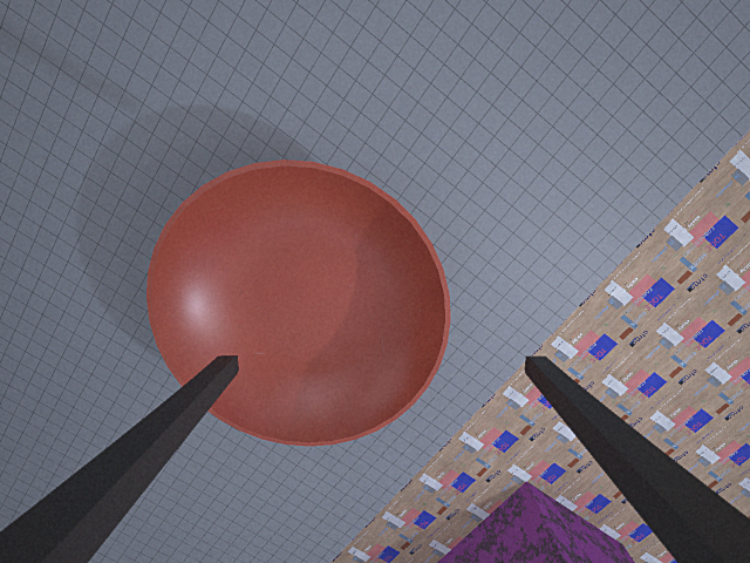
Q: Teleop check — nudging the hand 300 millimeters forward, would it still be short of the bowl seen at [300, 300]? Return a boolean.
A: False
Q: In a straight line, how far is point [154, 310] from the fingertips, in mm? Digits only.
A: 158
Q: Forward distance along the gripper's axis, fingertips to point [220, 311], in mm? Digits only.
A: 115
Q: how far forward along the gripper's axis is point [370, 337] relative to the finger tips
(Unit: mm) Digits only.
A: 121
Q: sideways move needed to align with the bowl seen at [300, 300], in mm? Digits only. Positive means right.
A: -55
